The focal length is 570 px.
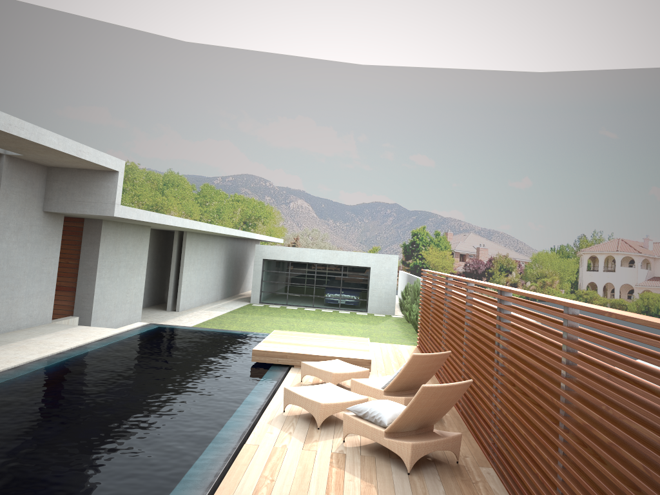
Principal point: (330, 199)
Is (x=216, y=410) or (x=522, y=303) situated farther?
(x=216, y=410)

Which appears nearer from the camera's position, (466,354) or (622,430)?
(622,430)

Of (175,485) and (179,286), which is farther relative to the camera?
(179,286)

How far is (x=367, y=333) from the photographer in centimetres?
1916

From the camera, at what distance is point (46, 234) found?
465 inches

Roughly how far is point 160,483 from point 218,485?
491 millimetres

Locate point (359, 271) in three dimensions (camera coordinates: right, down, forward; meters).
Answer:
(1.42, 3.40, 26.91)

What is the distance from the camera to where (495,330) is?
227 inches

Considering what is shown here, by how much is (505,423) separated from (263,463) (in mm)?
2231

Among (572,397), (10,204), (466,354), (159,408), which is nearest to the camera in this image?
(572,397)

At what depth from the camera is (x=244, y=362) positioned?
9.66 metres

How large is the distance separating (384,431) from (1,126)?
252 inches

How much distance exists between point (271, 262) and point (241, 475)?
22407mm

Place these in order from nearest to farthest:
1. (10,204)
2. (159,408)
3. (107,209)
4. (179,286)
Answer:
1. (159,408)
2. (10,204)
3. (107,209)
4. (179,286)

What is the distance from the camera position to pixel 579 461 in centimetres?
348

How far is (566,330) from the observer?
385 cm

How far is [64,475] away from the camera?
15.1 ft

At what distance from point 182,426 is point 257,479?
1.60m

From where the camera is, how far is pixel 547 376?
4.35 m

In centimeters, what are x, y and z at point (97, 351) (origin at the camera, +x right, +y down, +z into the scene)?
(-393, 257, 964)

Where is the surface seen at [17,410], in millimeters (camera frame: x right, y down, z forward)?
(-3391, 2286, 6184)

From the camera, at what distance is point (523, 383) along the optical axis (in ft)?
16.0

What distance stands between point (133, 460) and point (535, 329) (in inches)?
143
